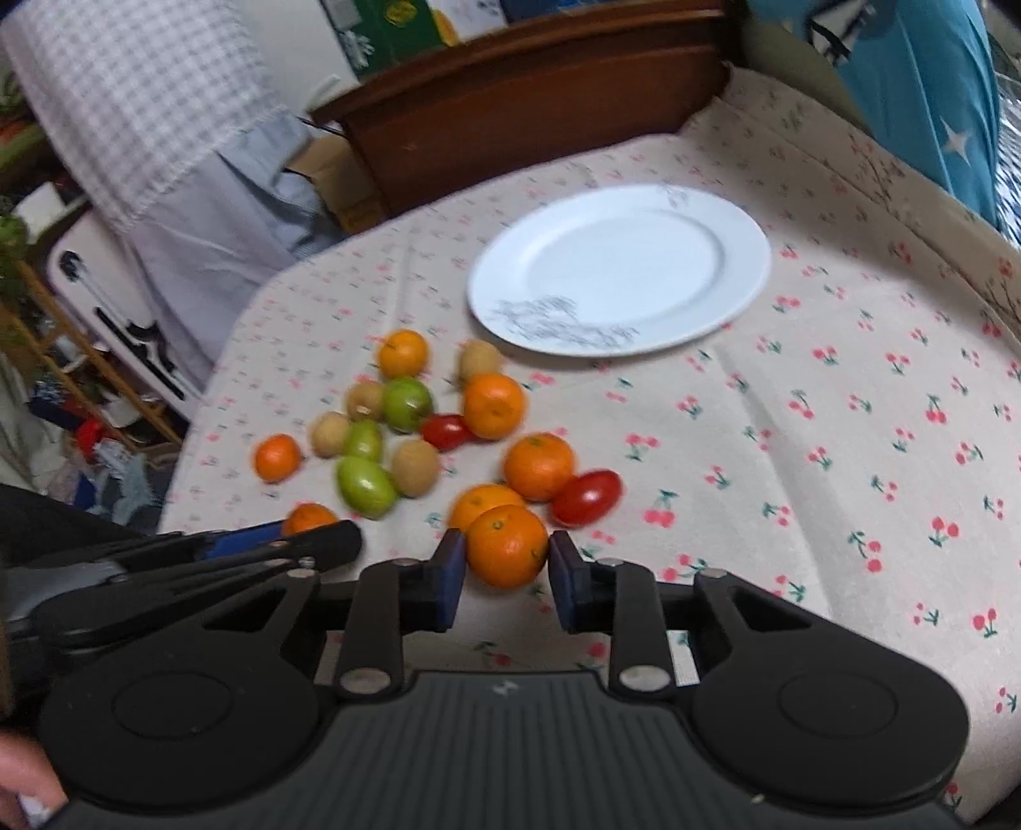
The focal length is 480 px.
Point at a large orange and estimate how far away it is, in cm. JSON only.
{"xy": [508, 540], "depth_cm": 13.7}
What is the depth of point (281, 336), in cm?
41.2
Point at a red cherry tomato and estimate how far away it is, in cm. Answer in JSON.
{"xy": [593, 494], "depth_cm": 18.8}
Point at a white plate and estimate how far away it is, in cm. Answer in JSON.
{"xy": [632, 269], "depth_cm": 29.5}
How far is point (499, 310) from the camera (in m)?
0.297
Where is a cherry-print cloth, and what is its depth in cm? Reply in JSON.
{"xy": [831, 451], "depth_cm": 17.3}
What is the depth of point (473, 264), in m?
0.370
